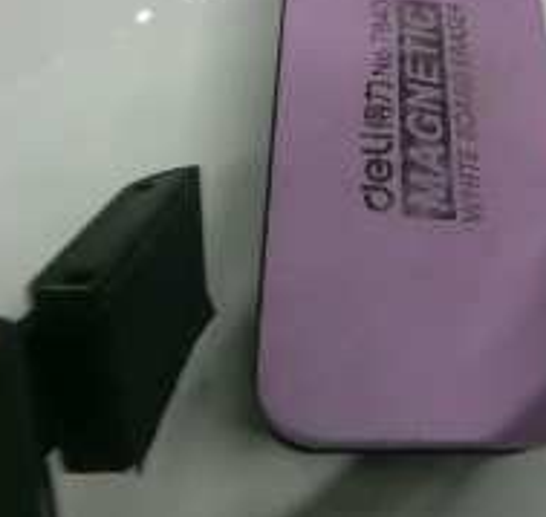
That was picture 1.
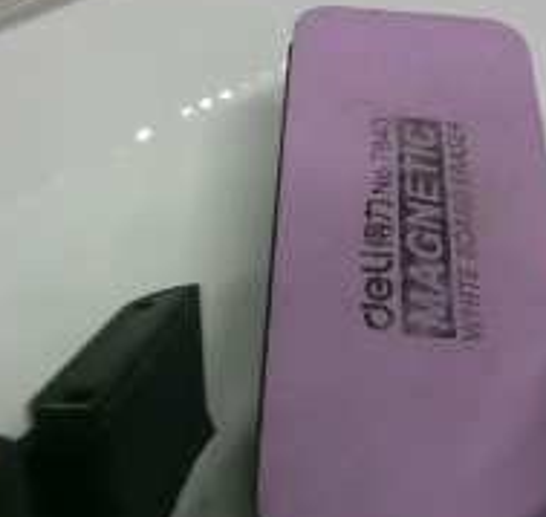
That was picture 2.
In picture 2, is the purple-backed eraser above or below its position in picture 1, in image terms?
Below.
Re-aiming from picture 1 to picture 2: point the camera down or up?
Up.
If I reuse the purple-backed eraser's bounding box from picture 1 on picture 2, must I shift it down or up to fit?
Down.
